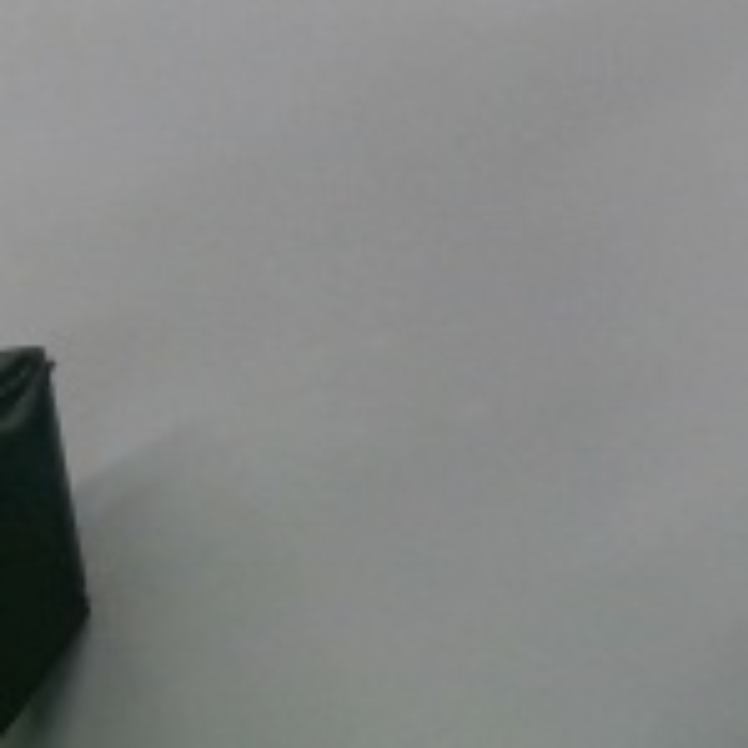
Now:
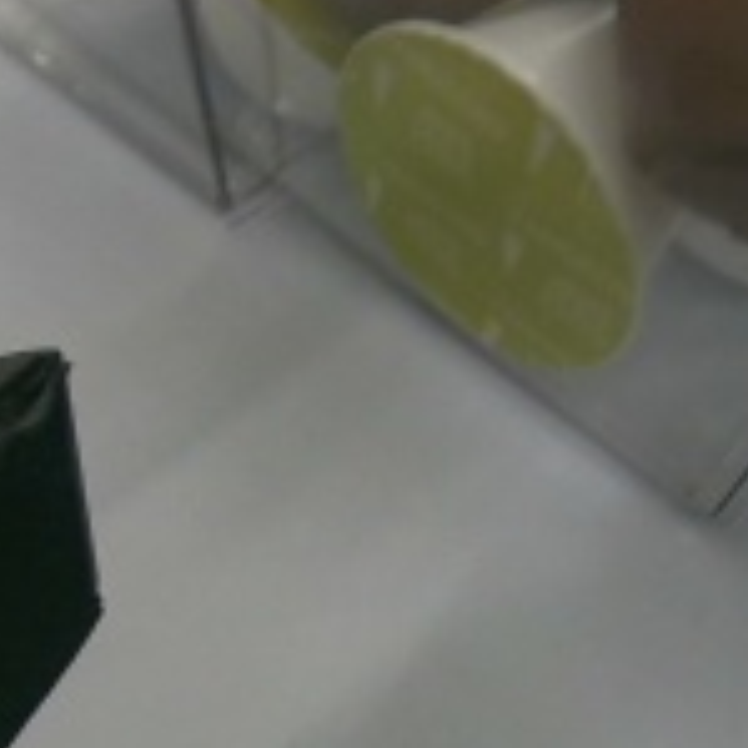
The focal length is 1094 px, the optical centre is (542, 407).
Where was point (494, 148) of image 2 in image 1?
out of view
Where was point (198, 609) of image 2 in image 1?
out of view
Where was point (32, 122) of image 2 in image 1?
out of view
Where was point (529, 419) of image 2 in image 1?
out of view
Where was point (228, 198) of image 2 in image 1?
out of view
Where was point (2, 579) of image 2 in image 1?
on the gripper
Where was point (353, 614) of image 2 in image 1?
out of view
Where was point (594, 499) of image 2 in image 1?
out of view
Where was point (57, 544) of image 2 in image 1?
on the gripper
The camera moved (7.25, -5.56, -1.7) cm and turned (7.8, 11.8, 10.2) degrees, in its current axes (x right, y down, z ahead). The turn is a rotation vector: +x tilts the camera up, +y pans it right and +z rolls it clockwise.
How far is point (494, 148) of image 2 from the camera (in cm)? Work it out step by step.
In image 1: out of view, so can't triangulate
Depth ≈ 14.2 cm
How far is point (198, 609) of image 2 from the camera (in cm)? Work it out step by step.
In image 1: out of view, so can't triangulate
Depth ≈ 15.2 cm
